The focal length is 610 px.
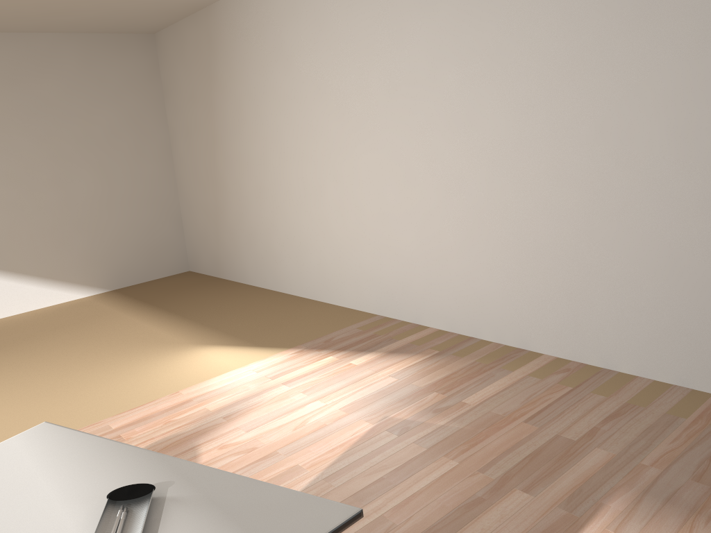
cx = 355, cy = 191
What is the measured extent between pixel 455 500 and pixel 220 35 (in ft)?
14.7

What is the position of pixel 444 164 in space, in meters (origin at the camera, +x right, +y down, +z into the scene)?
(0.54, -0.16, 3.71)

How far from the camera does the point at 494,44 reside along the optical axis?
3.29 meters

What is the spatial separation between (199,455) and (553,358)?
187 centimetres

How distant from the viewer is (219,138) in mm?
5844

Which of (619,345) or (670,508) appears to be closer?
(670,508)

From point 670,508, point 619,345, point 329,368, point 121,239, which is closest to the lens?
point 670,508

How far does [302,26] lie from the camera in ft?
15.0

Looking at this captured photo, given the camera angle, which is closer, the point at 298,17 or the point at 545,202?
the point at 545,202

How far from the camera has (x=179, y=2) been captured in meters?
5.35

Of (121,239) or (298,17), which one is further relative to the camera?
(121,239)

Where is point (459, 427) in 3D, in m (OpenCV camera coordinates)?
(0.46, 1.03, 2.67)

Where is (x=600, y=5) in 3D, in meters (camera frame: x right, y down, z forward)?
(1.13, -0.85, 2.82)

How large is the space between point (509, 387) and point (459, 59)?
1796 mm

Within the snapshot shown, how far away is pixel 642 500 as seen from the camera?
2.04 meters

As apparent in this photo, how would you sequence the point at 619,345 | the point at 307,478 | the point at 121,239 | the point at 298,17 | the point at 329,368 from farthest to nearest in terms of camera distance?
the point at 121,239 → the point at 298,17 → the point at 329,368 → the point at 619,345 → the point at 307,478

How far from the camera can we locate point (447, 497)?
2.19m

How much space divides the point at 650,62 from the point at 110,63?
5332mm

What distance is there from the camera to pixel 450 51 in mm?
3536

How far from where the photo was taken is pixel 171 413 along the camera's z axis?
3.16m

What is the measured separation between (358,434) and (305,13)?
119 inches

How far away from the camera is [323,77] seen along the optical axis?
447 centimetres

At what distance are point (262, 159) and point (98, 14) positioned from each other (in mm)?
1975
